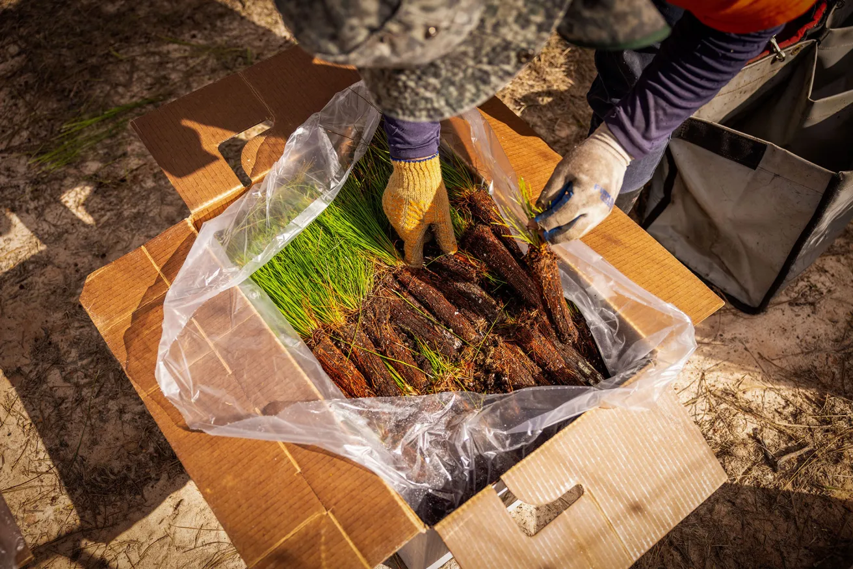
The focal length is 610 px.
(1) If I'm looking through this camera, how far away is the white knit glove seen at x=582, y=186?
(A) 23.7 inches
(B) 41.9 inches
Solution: A
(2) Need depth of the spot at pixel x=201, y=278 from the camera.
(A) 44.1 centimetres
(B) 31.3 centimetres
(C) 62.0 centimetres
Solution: C
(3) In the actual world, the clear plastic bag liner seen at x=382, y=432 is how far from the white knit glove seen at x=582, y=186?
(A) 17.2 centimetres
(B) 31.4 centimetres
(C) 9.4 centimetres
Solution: B
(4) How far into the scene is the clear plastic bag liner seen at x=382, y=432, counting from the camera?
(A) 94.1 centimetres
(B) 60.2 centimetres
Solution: B
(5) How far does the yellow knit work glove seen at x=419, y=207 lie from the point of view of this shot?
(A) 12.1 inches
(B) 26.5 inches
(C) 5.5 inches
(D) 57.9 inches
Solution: B
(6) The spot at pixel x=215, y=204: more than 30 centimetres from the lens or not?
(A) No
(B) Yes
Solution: B
